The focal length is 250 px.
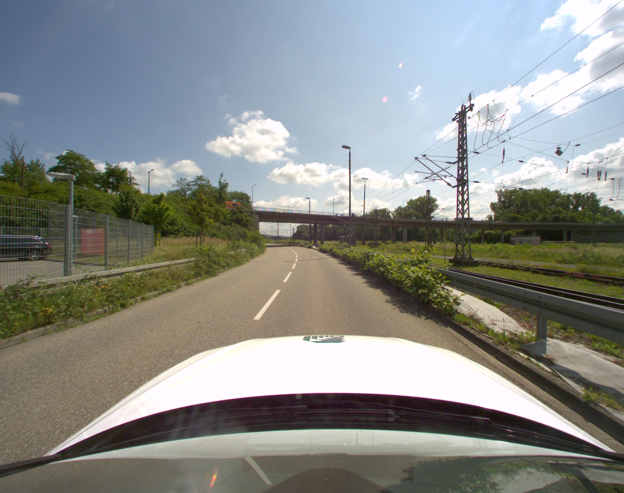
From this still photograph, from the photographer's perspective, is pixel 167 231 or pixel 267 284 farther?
pixel 167 231

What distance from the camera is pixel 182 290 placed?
27.1 ft

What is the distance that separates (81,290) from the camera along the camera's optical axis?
18.0 ft

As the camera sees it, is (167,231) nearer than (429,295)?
No

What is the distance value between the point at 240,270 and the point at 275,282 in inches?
181

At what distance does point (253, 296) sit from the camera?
23.1ft

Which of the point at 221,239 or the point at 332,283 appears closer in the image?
the point at 332,283

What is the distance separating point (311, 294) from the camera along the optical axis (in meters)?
7.12

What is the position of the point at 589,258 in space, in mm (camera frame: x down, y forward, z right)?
(886, 18126, 20629)

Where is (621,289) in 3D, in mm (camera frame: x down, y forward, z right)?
(1497, 8494, 10773)

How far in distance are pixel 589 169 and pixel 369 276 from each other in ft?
87.2

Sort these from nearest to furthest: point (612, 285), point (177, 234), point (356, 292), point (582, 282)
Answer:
1. point (356, 292)
2. point (612, 285)
3. point (582, 282)
4. point (177, 234)

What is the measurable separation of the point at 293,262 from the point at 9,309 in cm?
1376

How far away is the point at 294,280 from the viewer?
9853 mm

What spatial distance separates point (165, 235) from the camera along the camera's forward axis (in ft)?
112

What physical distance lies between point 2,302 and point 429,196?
133ft

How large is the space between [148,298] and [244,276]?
441 cm

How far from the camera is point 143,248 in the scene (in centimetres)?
1402

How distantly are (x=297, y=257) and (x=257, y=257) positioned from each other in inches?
166

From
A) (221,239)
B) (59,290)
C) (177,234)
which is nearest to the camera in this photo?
(59,290)

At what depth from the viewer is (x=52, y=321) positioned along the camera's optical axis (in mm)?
4803

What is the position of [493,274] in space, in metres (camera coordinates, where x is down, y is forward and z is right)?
(1.44, 12.80, 9.39)

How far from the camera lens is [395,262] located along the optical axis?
7.65 meters
